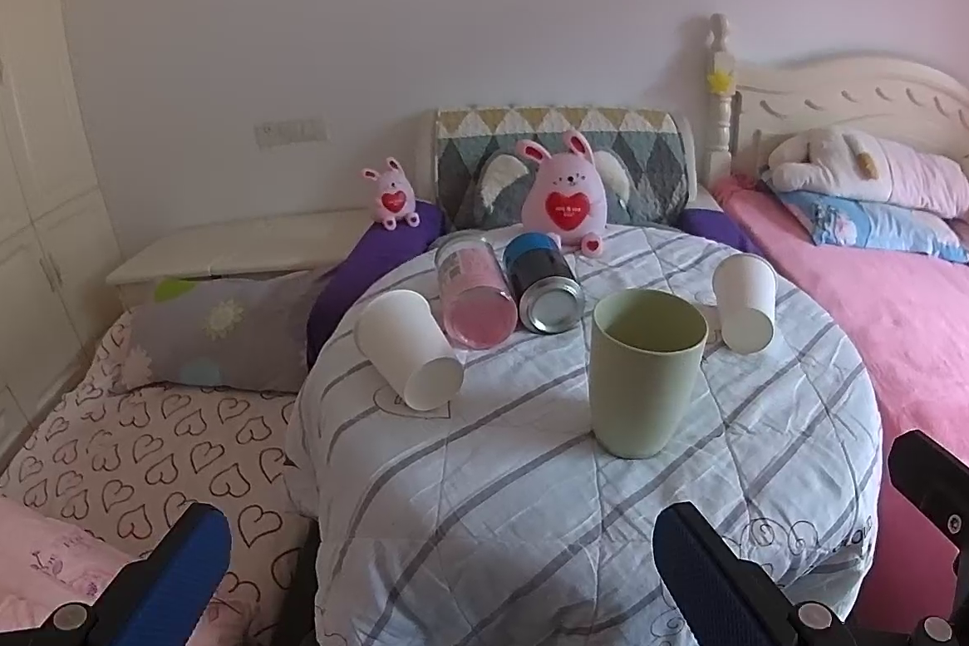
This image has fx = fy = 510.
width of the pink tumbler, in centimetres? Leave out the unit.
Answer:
6.4
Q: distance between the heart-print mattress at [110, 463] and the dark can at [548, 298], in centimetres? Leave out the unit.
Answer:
106.3
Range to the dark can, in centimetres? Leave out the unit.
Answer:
46.7
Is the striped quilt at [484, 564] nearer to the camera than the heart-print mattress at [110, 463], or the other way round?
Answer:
striped quilt
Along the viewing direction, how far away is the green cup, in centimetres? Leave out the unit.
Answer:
33.7
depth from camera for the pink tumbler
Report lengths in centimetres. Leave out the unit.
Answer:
46.2
